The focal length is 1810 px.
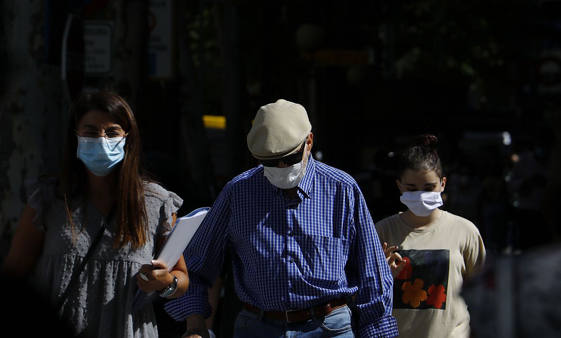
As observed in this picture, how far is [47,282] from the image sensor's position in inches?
279

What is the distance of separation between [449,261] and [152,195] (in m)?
2.00

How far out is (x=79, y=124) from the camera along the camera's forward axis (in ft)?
25.2

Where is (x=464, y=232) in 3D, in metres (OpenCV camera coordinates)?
(0.93, 0.32, 9.20)

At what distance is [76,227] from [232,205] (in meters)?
0.77

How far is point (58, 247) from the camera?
7118mm

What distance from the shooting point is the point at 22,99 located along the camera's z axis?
1523cm

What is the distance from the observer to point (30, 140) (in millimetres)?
15267

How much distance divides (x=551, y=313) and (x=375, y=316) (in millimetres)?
3994

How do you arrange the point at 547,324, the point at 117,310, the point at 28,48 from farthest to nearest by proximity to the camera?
the point at 28,48 → the point at 117,310 → the point at 547,324

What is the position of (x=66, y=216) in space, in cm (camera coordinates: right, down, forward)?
(-85, 19, 722)

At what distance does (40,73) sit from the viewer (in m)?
15.3

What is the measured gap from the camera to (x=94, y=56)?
17.4 metres

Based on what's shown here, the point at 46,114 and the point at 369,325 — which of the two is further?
the point at 46,114

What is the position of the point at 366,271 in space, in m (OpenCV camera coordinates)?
(0.35, 0.42, 7.44)

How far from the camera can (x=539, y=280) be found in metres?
3.42

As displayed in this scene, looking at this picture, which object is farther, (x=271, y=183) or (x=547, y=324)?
(x=271, y=183)

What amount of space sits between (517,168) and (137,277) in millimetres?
17905

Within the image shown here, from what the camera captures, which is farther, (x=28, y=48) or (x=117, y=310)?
(x=28, y=48)

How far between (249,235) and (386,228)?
213cm

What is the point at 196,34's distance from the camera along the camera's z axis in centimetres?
6589

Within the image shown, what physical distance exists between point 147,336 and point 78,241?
49 cm

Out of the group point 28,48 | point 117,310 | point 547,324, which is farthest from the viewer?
point 28,48
